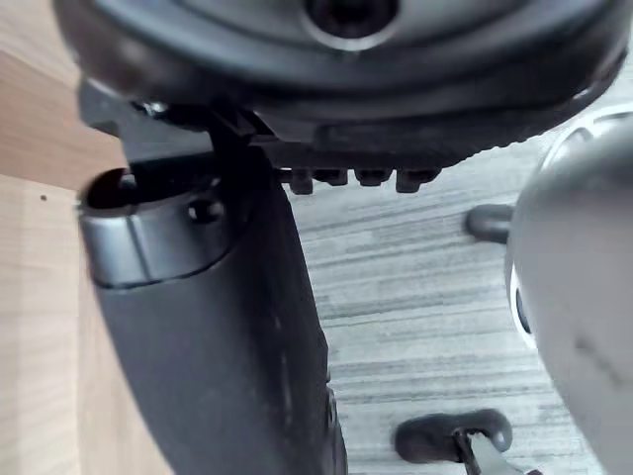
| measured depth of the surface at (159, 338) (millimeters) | 60 |
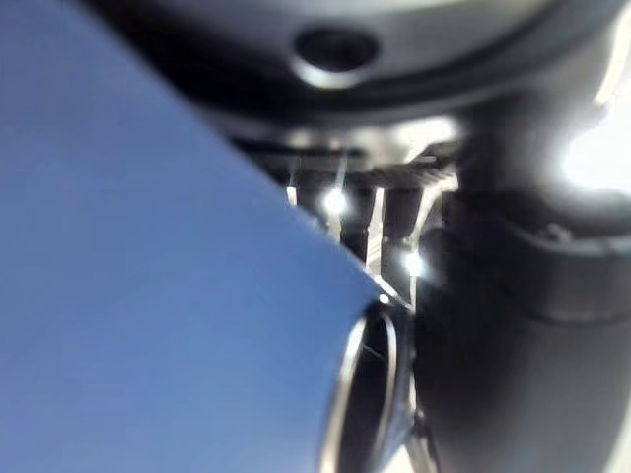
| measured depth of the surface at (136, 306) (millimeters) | 51 |
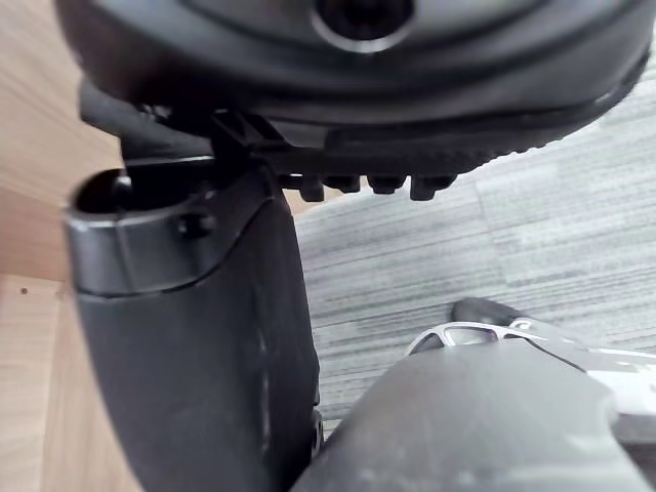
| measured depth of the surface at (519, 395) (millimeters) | 62 |
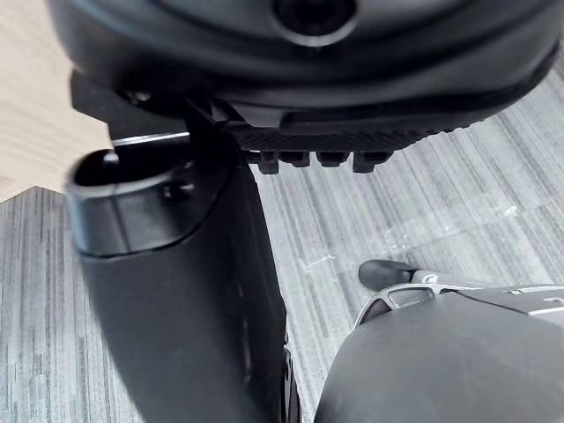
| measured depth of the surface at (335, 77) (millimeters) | 51 |
